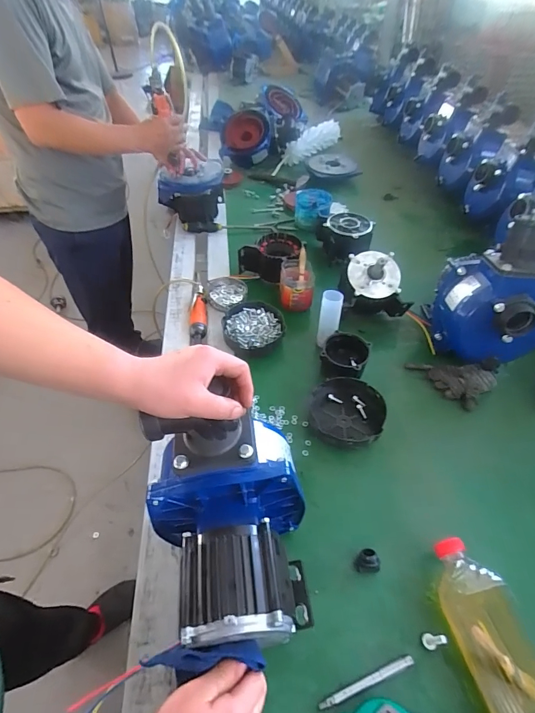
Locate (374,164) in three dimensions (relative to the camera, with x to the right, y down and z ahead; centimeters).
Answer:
(42.7, -76.6, 148.0)

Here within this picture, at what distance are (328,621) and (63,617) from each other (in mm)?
855

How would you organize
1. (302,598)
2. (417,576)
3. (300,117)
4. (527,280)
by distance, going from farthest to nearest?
(300,117), (527,280), (417,576), (302,598)

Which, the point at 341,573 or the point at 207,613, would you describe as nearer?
the point at 207,613

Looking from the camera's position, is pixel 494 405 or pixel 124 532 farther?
pixel 124 532

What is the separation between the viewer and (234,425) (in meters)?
0.453

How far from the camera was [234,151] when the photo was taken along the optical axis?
4.784ft

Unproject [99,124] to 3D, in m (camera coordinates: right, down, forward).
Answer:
(-0.432, -0.597, 0.957)

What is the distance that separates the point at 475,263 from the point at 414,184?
0.739 m

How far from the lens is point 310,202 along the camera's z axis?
1.145m

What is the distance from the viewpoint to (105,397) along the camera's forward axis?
380 millimetres

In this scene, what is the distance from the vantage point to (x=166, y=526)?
19.86 inches

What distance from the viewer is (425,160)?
4.408ft

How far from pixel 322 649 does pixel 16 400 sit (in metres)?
1.601

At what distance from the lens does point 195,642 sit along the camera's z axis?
0.384 meters

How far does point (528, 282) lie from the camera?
0.650 meters

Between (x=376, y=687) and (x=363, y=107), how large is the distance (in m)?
2.075

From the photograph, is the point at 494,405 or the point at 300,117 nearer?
the point at 494,405

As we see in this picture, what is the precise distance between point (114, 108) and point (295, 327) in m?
0.987

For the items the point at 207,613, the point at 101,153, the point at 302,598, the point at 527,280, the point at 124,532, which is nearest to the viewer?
the point at 207,613

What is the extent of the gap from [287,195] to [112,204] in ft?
1.883

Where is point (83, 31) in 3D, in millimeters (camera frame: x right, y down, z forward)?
(-531, -939, 1074)

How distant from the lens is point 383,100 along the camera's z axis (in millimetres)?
1597
